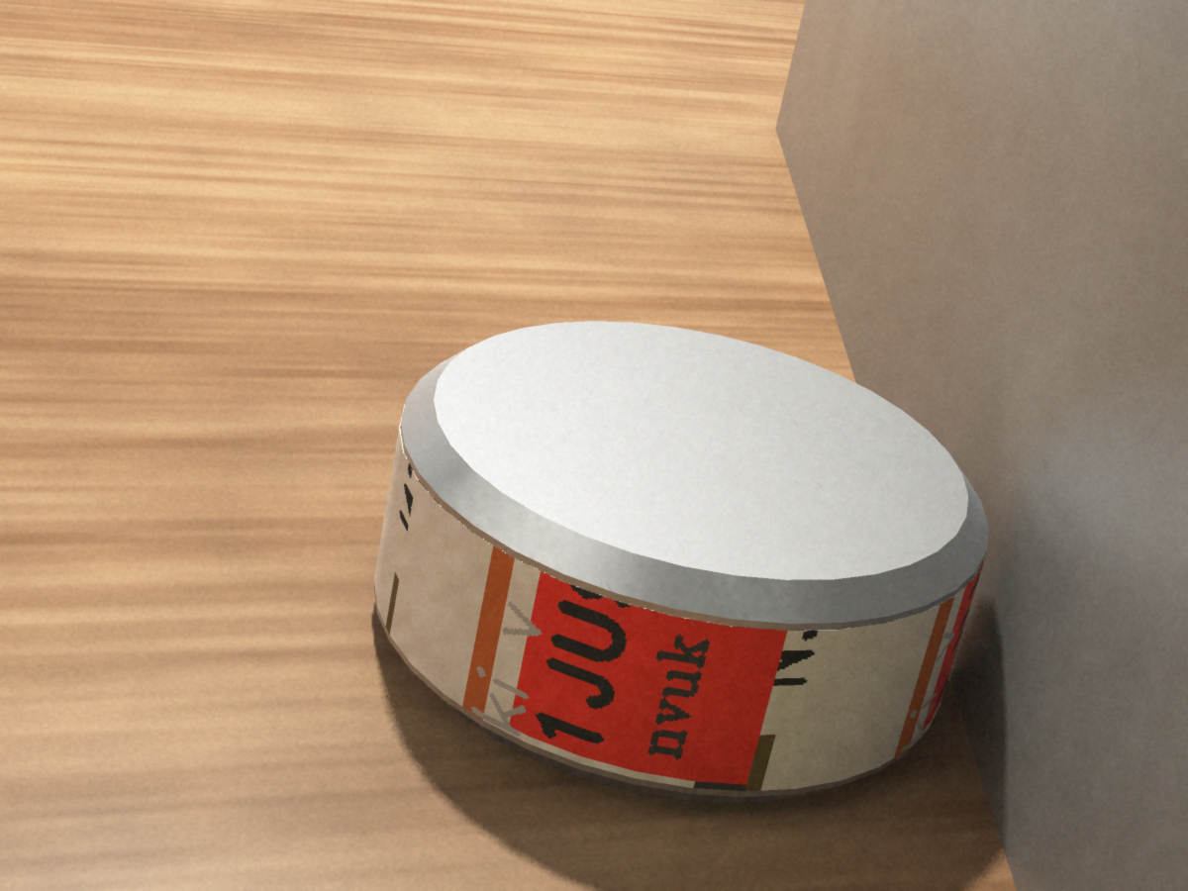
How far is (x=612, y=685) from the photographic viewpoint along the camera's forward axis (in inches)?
10.96

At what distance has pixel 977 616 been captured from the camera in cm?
32.2

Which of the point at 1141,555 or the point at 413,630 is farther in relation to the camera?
the point at 413,630

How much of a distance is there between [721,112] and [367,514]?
0.256 meters

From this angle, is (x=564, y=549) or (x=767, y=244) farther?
(x=767, y=244)

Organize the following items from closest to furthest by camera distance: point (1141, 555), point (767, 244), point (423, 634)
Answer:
1. point (1141, 555)
2. point (423, 634)
3. point (767, 244)

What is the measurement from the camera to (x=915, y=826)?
29.5 cm

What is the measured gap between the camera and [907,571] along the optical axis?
0.936 feet

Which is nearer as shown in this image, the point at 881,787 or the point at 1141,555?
the point at 1141,555

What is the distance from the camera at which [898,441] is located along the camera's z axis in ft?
1.051

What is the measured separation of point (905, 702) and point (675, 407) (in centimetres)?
5.5

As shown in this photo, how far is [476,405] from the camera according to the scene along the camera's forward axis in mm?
304

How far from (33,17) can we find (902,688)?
0.330m

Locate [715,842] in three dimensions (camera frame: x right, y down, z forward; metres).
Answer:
(0.016, 0.052, 0.283)

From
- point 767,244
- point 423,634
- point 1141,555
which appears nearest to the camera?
point 1141,555

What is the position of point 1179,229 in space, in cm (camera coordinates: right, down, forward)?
(7.1, -2.6, 26.5)

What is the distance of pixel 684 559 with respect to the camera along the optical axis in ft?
0.905

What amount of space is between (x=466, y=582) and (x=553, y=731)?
2.2cm

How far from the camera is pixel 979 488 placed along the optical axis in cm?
33.2

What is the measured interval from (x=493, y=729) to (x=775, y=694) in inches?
1.50

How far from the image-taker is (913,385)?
1.252ft

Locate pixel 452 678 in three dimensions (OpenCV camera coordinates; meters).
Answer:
(-0.019, 0.031, 0.291)

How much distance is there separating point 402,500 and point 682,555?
44 millimetres
